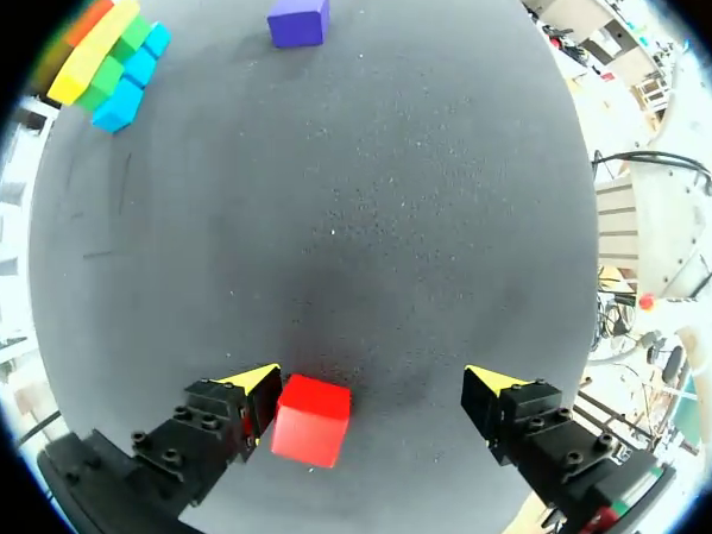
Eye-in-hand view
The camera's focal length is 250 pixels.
Taking depth into account, what's the distance between the desk at (371, 225) and point (389, 399), in millimetres?
85 millimetres
Next, the distance between point (449, 456) and point (564, 372). Use millimetres.
Estimated: 96 millimetres.
Tell me the distance from the viewpoint to point (564, 372). Use millimetres.
Depth: 114 millimetres.
Point (392, 289) — depth, in millimetres?
That's 110 millimetres.
